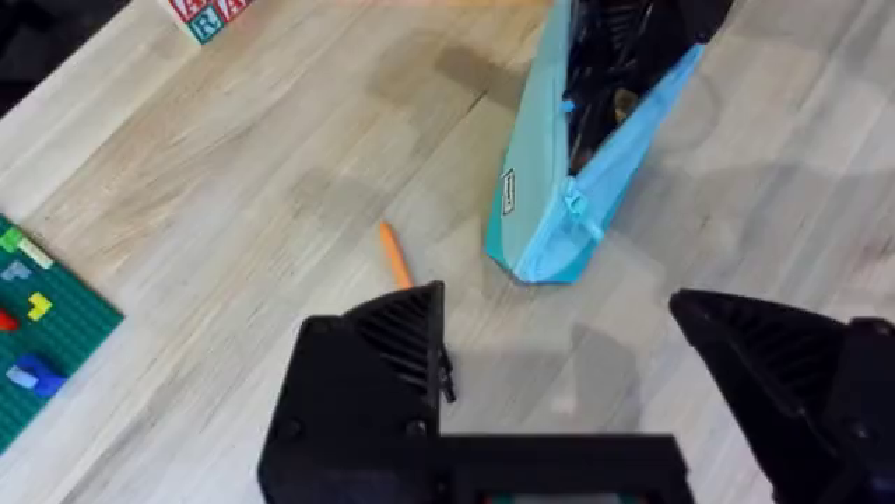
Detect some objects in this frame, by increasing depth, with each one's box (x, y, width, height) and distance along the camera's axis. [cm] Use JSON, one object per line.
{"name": "light blue pencil case", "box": [485, 0, 218, 283], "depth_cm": 32.5}
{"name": "green lego baseplate", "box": [0, 216, 123, 238], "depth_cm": 38.5}
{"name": "yellow lego brick", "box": [28, 293, 25, 29], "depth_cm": 38.7}
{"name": "orange marker", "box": [380, 221, 34, 67], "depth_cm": 39.9}

